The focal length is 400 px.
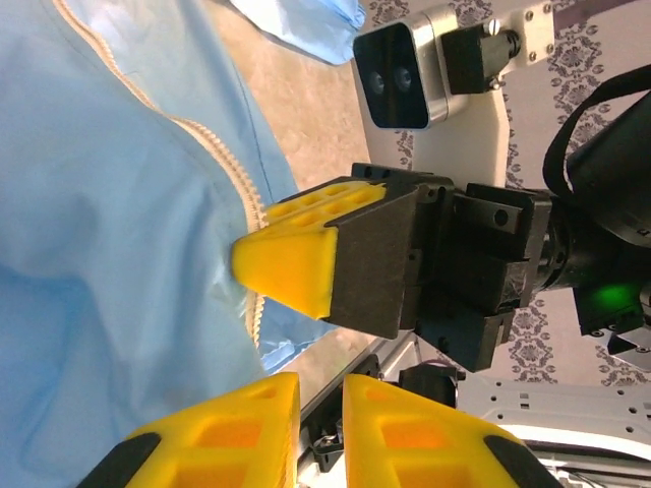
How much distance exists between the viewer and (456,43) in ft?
0.47

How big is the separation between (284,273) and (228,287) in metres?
0.02

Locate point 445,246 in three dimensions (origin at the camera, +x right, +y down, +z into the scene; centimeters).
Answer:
(5.1, 0.0, 16.2)

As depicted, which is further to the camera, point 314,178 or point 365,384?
point 314,178

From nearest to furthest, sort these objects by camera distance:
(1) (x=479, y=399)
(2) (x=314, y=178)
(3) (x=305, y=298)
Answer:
1. (3) (x=305, y=298)
2. (1) (x=479, y=399)
3. (2) (x=314, y=178)

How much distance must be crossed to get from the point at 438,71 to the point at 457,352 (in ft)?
0.35

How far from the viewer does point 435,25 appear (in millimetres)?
143

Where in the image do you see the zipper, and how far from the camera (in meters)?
(239, 183), 0.147 meters

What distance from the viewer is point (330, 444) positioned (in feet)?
1.50

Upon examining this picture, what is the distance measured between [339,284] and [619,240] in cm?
16.3

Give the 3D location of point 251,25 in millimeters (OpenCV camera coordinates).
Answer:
(-79, -260, 466)

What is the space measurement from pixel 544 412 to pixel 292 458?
1.357ft

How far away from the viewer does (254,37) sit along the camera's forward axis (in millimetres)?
469

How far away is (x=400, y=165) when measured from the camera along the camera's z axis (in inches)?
29.80

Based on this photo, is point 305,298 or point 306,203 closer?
point 305,298

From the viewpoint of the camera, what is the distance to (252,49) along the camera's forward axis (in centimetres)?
46.2

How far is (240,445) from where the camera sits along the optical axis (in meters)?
0.07

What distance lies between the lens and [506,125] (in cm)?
15.5
